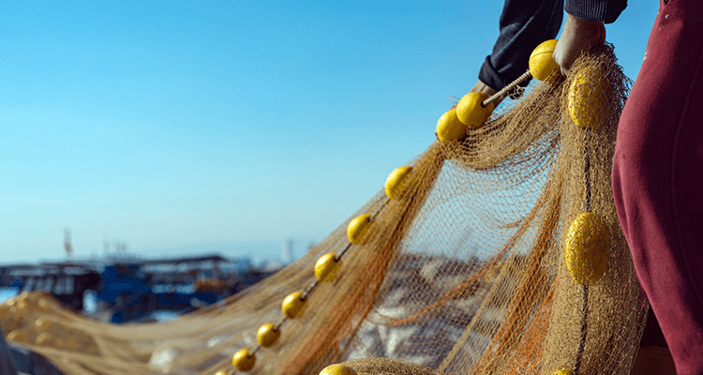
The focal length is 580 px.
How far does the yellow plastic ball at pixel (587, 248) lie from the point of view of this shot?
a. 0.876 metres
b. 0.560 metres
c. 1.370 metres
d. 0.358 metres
a
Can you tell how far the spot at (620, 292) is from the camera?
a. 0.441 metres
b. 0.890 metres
b
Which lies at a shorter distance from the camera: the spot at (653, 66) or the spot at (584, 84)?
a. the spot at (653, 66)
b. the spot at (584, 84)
a
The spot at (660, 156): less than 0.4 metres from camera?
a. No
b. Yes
a
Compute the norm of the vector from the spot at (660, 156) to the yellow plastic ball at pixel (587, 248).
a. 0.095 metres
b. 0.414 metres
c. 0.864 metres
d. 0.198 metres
d
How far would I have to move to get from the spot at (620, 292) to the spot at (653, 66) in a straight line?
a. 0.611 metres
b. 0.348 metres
b
